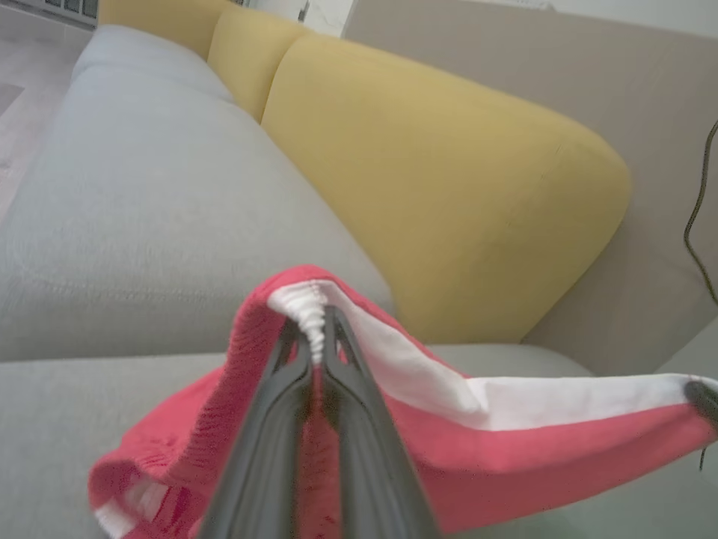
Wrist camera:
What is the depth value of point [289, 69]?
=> Approximately 109.1 cm.
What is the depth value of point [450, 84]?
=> Approximately 68.1 cm.
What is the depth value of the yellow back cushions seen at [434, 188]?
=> Approximately 61.5 cm.
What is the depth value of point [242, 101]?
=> Approximately 134.7 cm.
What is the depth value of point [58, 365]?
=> Approximately 23.0 cm.
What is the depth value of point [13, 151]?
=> Approximately 96.3 cm.
